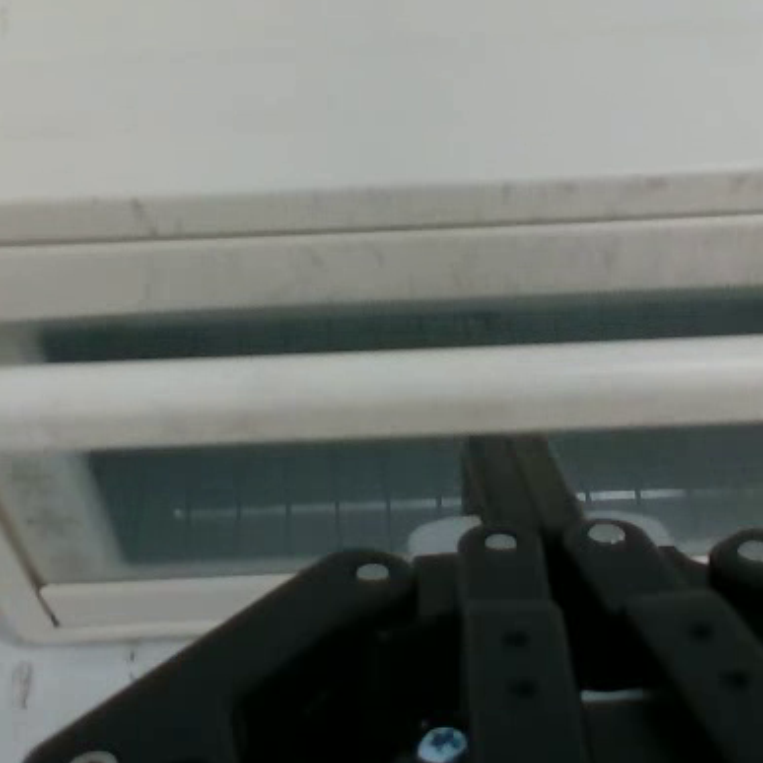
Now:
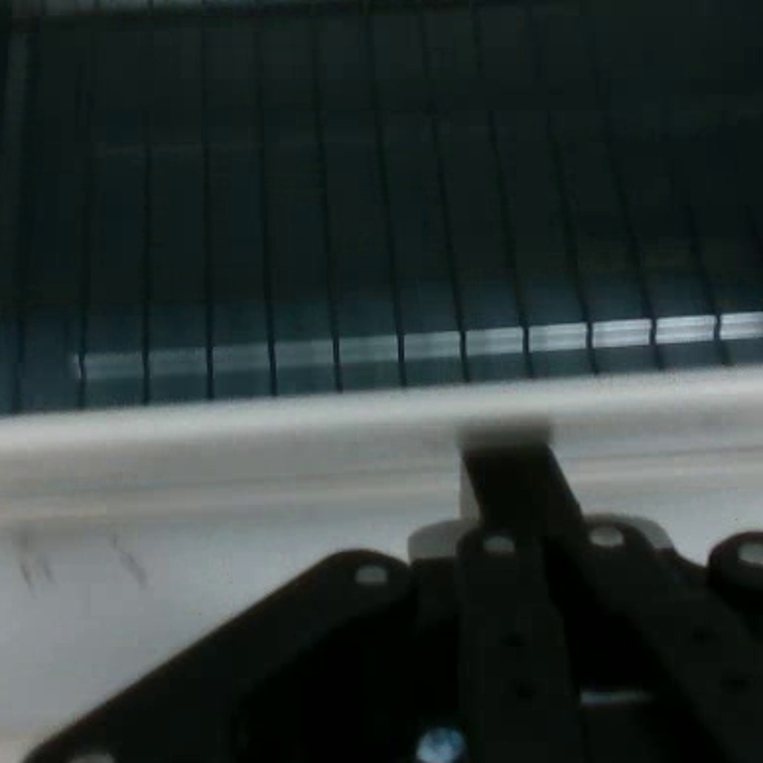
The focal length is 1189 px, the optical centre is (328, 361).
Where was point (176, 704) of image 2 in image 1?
on the gripper
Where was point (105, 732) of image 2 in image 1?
on the gripper
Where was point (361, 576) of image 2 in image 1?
on the gripper
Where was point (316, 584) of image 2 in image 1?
on the gripper
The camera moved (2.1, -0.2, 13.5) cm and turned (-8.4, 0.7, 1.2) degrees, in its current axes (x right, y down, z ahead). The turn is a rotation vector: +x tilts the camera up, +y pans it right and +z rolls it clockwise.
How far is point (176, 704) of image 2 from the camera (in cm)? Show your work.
In image 1: it moves with the camera, so can't triangulate
Estimated depth ~ 11.6 cm
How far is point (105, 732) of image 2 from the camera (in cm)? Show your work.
In image 1: it moves with the camera, so can't triangulate
Estimated depth ~ 11.2 cm
